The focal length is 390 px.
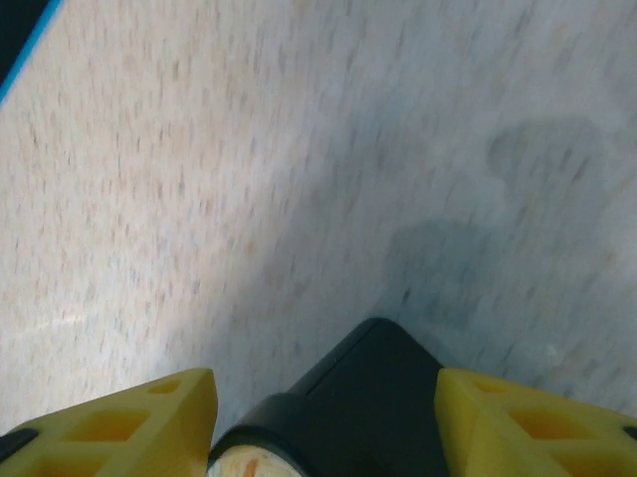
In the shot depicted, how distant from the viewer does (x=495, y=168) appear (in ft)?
0.388

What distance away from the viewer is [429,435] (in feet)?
0.346

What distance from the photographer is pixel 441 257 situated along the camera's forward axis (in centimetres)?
13.1

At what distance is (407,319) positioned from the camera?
14.0 centimetres

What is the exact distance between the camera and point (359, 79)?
133mm

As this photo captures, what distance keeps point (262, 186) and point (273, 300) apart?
4.9 centimetres

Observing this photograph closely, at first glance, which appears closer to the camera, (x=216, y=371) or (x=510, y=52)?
(x=510, y=52)

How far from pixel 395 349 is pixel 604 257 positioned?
0.067 m

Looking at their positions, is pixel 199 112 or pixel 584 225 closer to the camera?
pixel 584 225

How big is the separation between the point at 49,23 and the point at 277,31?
0.146 m

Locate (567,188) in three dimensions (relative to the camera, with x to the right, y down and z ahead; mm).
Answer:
(71, -16, 110)

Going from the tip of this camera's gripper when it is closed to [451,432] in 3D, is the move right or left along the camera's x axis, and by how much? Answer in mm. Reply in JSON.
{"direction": "right", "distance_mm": 27}

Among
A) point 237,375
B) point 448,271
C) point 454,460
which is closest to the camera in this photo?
point 454,460

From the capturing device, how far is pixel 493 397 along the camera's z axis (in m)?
0.073

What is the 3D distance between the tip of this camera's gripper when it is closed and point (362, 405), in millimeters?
15

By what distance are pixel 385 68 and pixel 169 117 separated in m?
0.102

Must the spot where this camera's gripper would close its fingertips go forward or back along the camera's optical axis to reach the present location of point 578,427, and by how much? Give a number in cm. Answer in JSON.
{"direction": "back", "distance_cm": 2.8}

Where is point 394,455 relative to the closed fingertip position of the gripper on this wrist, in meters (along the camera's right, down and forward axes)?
(0.017, 0.017, 0.000)

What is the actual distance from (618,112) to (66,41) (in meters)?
0.244

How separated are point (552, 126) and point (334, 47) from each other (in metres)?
0.075

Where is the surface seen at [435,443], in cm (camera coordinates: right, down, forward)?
(3.1, 5.5, 10.5)

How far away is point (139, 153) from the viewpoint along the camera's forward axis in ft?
0.622

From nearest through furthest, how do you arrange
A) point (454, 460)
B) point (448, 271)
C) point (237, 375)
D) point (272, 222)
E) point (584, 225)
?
point (454, 460) < point (584, 225) < point (448, 271) < point (272, 222) < point (237, 375)

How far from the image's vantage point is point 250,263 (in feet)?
0.556

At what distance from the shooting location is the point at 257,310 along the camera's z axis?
6.78 inches

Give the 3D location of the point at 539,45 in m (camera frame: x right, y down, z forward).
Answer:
(0.061, -0.055, 0.107)

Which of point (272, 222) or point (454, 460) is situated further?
point (272, 222)
